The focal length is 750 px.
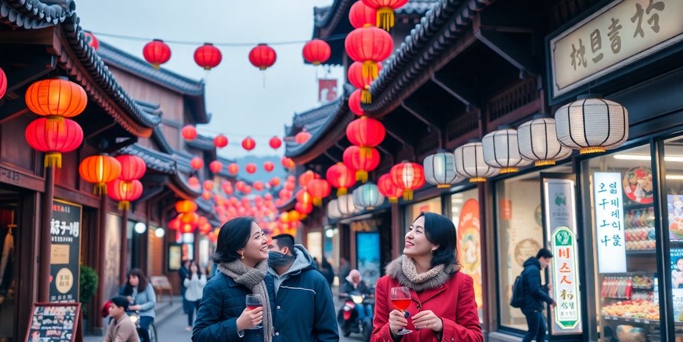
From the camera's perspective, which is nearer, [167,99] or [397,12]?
[397,12]

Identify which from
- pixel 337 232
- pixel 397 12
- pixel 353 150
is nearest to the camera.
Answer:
pixel 353 150

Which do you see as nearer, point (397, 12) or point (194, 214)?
point (397, 12)

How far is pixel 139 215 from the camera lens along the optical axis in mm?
24094

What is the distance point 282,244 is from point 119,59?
2733 centimetres

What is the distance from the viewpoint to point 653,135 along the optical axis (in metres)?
7.55

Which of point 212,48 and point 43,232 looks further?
point 212,48

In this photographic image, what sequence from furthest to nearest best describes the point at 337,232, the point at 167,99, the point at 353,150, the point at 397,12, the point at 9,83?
the point at 167,99 > the point at 337,232 > the point at 397,12 > the point at 353,150 > the point at 9,83

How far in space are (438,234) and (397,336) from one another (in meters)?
0.61

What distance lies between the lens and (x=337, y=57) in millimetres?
27047

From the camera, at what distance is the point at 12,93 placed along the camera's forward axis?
34.4 ft

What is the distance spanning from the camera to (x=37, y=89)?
8844mm

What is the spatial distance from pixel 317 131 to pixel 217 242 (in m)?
16.2

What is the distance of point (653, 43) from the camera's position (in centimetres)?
673

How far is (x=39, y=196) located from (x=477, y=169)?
6873 mm

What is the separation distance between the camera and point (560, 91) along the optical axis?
8562mm

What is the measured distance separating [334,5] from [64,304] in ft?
46.2

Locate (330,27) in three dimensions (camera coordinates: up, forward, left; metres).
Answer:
(4.61, 24.22, 0.35)

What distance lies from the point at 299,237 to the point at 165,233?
38.1ft

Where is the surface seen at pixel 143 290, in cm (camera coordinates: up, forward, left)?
(-182, 1142, 300)

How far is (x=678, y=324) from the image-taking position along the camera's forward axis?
7410 mm

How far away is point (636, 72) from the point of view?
7.26 m

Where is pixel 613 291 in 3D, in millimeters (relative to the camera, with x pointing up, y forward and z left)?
(-1438, 8984, -3248)
